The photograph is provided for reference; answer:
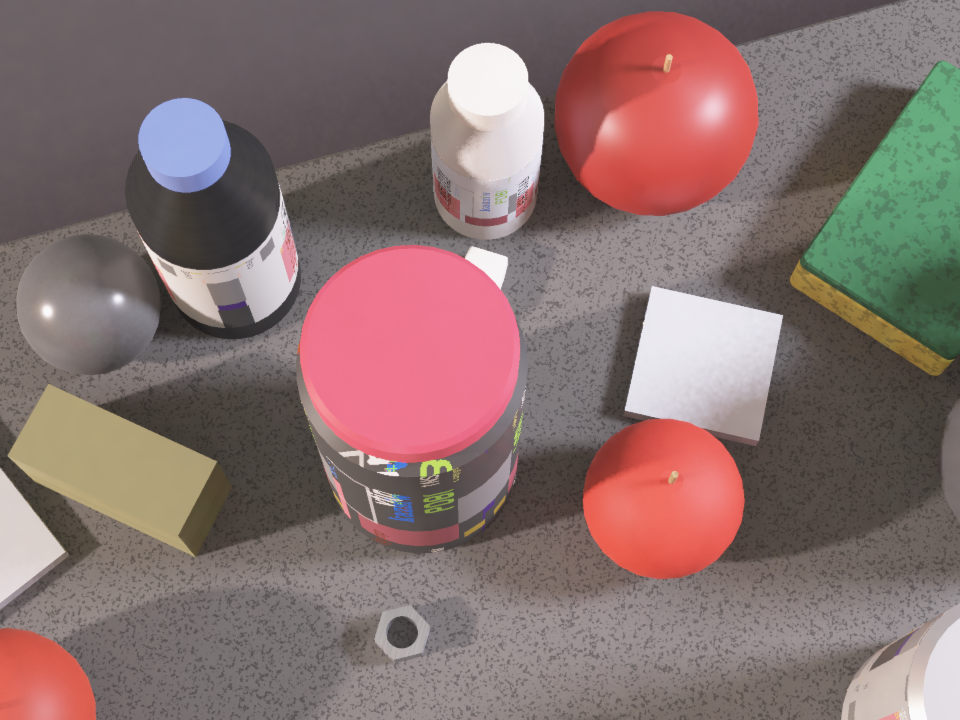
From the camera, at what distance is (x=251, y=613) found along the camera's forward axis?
0.652 metres

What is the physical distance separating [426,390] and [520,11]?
27.38 inches

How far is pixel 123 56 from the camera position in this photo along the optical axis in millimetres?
1066

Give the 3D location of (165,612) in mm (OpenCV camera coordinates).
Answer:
(-125, 100, 652)

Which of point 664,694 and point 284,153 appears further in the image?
point 284,153

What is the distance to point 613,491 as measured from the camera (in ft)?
2.022

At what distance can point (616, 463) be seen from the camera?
0.620m

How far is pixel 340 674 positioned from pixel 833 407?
0.229 metres

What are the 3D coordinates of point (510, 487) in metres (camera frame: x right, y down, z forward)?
(0.012, 0.050, 0.646)

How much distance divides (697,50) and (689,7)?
0.612 metres

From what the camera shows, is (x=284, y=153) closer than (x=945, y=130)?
No

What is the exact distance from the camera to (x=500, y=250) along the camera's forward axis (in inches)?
27.56

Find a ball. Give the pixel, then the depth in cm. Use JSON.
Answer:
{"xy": [88, 304], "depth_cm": 63.4}

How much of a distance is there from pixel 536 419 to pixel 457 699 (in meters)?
0.118

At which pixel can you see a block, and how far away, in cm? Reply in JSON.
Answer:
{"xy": [121, 470], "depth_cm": 62.6}

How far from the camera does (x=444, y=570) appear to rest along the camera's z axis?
658mm

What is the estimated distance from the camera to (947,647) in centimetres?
54.0

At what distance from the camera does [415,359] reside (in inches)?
20.63

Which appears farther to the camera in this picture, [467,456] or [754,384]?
[754,384]
